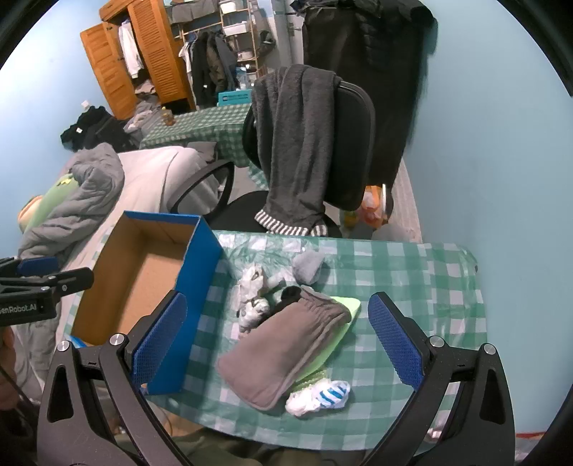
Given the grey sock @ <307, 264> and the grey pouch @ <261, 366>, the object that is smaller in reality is the grey sock.
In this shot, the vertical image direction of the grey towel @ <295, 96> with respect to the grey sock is up.
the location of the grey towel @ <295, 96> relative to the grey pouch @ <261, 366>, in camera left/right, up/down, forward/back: 71 mm to the right, 554 mm up and 257 mm forward
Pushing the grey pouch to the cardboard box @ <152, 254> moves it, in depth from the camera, farther
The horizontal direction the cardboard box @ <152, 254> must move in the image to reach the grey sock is right.
